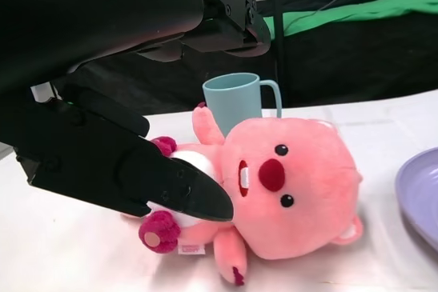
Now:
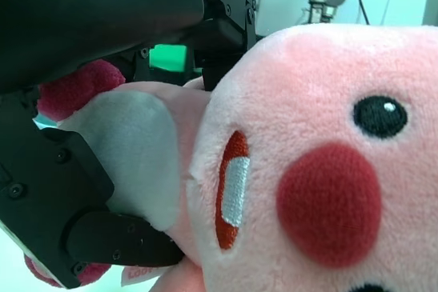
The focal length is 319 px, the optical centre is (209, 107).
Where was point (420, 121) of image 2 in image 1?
moved
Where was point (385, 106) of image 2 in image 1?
moved
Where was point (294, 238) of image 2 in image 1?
moved
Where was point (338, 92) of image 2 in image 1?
moved
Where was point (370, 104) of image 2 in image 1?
moved
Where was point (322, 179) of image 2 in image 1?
moved
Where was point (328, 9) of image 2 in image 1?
out of view
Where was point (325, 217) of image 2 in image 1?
moved
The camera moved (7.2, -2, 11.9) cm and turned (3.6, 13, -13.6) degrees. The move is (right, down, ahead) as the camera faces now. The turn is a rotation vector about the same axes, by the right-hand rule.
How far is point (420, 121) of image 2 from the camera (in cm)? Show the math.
Match in image 1: it moved, so can't triangulate
Depth ≈ 6.2 cm
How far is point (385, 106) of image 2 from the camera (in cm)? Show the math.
Match in image 1: it moved, so can't triangulate
Depth ≈ 6.5 cm
